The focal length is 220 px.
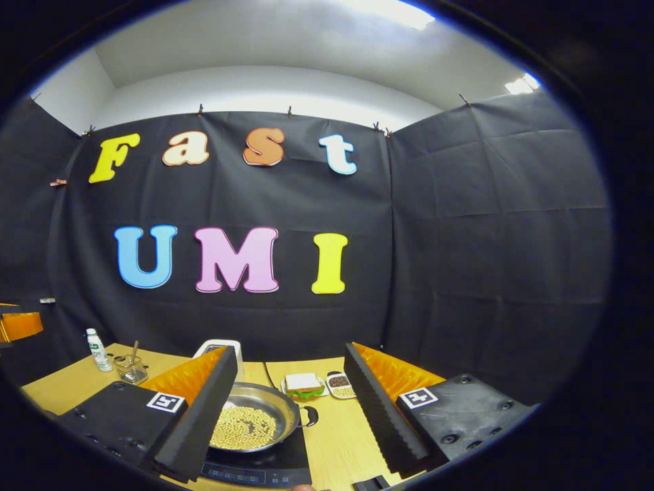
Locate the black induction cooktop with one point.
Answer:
(266,467)

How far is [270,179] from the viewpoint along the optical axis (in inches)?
36.83

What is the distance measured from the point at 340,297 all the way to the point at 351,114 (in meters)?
1.260

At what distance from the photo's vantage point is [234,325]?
32.93 inches

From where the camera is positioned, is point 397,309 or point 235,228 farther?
point 397,309

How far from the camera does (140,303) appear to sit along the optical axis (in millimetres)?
682

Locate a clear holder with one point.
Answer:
(130, 369)

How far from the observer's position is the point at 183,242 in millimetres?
788

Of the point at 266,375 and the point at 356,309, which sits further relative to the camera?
the point at 356,309

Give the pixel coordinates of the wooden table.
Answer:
(328, 436)

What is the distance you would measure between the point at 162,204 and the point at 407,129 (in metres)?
1.387

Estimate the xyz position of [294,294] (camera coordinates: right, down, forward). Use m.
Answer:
(-0.139, 0.246, 0.940)

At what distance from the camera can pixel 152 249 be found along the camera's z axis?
2.391 ft

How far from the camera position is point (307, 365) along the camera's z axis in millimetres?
737

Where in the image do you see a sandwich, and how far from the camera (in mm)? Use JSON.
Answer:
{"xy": [303, 385], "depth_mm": 526}

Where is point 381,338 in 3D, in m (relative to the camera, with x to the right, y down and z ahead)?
(0.325, 0.580, 1.100)

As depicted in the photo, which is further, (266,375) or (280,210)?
(280,210)

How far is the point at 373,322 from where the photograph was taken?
1082 millimetres

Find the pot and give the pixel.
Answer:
(253, 423)

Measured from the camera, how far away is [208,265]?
822 millimetres

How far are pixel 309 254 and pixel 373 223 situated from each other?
388 mm

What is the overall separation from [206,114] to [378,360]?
1.307 m
